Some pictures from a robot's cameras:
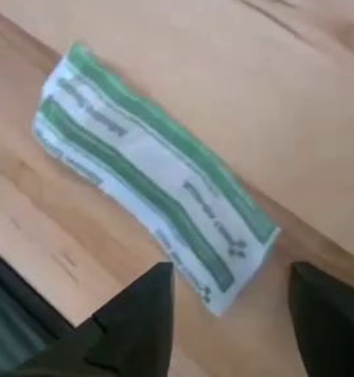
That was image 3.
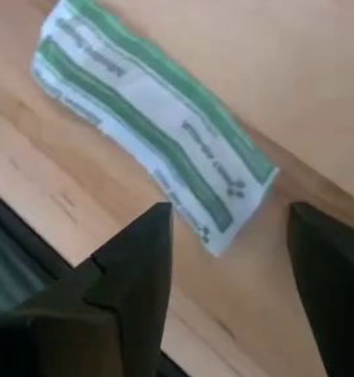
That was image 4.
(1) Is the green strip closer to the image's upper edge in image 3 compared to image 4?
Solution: no
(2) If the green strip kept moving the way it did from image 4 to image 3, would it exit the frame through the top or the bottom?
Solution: the bottom
